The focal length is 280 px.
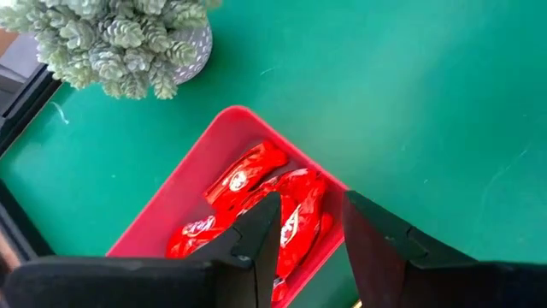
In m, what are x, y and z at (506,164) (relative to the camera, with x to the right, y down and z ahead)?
(0.188, 0.006, 0.223)

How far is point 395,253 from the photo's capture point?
0.062 m

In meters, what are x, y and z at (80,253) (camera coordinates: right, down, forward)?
(-0.210, 0.104, 0.295)

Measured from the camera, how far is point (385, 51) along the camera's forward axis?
0.843ft

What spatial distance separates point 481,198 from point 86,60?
1.053ft

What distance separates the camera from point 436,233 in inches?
8.92

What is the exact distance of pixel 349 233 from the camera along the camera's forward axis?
0.092 metres

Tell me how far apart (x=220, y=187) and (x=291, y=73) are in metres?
0.131

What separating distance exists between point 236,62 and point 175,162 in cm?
12.1

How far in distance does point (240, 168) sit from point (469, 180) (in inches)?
7.62

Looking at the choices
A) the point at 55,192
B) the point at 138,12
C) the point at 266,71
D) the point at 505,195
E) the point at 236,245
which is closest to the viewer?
the point at 236,245

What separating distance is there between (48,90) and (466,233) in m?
0.465

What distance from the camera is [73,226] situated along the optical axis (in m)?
0.302

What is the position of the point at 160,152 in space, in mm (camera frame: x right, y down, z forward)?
(-122, -4, 293)

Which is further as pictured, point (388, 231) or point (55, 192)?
point (55, 192)

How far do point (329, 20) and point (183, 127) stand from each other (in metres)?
0.184

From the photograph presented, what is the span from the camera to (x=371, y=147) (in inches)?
9.75

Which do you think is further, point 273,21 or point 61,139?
point 61,139

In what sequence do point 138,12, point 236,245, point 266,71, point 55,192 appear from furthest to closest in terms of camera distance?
1. point 55,192
2. point 266,71
3. point 138,12
4. point 236,245

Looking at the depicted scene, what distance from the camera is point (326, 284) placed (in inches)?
9.41

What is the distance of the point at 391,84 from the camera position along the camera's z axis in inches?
9.91

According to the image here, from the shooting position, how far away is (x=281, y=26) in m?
0.283

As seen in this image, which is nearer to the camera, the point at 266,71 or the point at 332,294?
the point at 332,294
